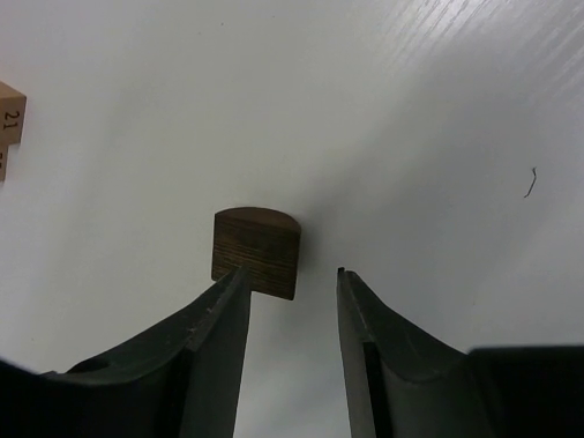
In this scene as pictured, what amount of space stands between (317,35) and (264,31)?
0.066 feet

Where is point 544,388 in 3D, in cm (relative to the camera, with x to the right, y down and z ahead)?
(1.8, 1.2, 3.1)

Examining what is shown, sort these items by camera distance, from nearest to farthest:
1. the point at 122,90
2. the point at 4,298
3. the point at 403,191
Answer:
1. the point at 403,191
2. the point at 122,90
3. the point at 4,298

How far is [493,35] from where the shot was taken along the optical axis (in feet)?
0.459

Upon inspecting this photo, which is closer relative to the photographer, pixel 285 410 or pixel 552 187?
pixel 552 187

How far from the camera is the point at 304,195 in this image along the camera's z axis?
18.0 centimetres

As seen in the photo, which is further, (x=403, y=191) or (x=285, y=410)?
(x=285, y=410)

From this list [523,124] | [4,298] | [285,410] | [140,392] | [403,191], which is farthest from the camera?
[4,298]

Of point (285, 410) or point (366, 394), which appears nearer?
point (366, 394)

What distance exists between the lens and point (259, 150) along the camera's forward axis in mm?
180

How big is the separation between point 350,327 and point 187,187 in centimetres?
12.4

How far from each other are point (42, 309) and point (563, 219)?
0.855 ft

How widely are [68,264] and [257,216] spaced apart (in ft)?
0.397

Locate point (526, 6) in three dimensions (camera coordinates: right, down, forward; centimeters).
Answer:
(7.2, -6.5, 13.4)

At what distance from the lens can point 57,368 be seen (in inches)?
10.62

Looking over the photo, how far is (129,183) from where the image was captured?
0.680ft

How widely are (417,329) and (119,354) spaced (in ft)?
0.186

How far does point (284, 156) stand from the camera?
0.177m

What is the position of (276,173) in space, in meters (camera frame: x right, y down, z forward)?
(-0.006, -0.018, 0.181)

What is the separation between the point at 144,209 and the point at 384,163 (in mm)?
112

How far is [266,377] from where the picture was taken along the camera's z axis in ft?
0.711

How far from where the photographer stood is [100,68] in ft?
0.634

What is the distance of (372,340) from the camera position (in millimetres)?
84
